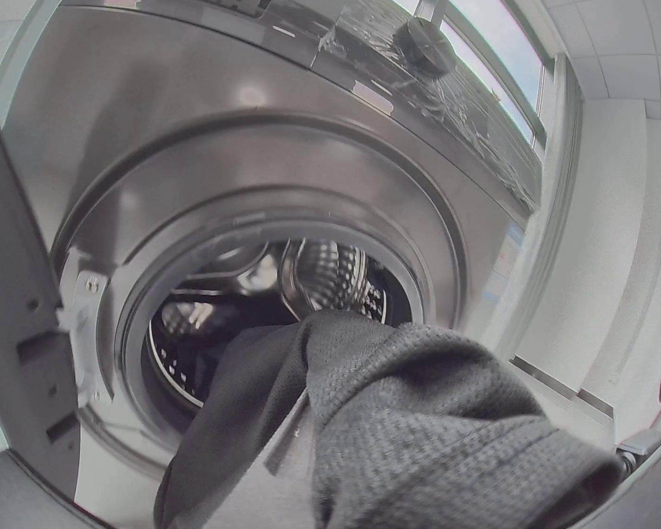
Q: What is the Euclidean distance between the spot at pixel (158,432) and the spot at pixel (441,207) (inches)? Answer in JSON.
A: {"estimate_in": 14.4}
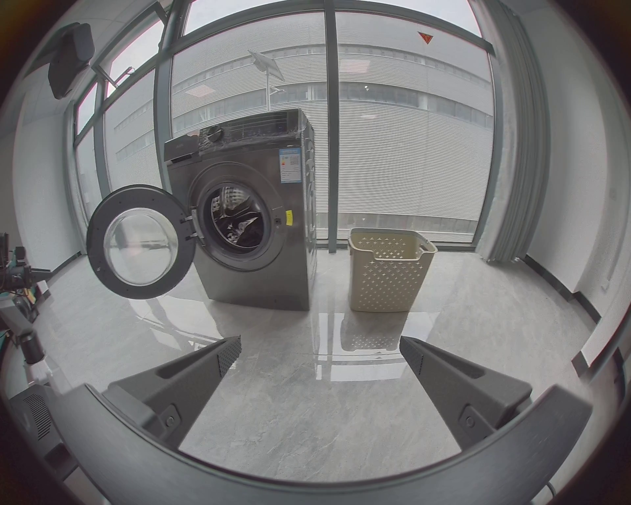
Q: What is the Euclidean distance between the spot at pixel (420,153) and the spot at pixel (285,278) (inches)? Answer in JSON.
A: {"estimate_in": 50.1}
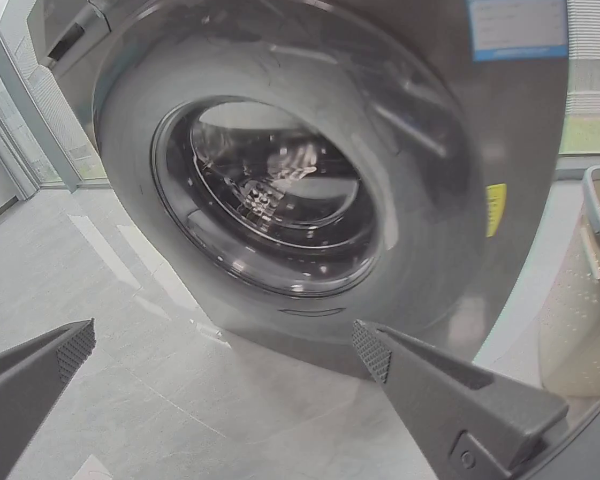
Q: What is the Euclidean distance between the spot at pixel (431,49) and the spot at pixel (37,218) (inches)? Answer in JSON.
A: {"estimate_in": 113.1}
